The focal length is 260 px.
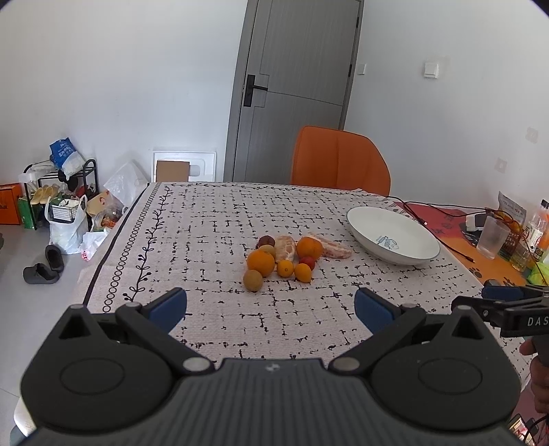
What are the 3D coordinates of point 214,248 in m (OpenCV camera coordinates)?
(-0.088, 0.030, 0.384)

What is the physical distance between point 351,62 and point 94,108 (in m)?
1.976

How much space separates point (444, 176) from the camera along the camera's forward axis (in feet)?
3.301

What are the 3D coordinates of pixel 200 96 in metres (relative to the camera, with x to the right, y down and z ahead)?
(-0.497, -0.920, 1.551)

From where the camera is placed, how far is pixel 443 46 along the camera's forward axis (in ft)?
2.727

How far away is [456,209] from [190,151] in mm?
1679

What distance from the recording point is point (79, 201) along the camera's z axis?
4.285ft

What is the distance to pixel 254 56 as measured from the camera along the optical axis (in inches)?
58.27

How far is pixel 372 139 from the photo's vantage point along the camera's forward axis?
60.75 inches

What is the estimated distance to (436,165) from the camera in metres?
1.050

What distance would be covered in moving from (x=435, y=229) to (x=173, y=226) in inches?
26.66

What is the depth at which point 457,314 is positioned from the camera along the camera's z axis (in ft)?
0.240

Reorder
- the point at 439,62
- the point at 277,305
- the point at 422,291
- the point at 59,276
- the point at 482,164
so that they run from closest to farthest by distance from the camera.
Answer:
the point at 277,305 < the point at 422,291 < the point at 482,164 < the point at 439,62 < the point at 59,276

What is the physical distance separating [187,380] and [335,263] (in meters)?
0.375

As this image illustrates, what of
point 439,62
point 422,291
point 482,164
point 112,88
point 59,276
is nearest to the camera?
point 422,291

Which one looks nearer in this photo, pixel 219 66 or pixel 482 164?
pixel 482 164

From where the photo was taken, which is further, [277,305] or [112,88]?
[112,88]

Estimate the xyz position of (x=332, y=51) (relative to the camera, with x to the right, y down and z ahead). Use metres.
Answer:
(0.456, -1.346, 1.562)

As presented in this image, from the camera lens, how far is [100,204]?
1.495m

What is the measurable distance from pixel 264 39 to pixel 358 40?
29.72 inches

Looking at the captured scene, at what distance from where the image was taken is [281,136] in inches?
71.49

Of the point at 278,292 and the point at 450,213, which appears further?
the point at 450,213

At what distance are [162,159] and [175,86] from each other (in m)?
0.529
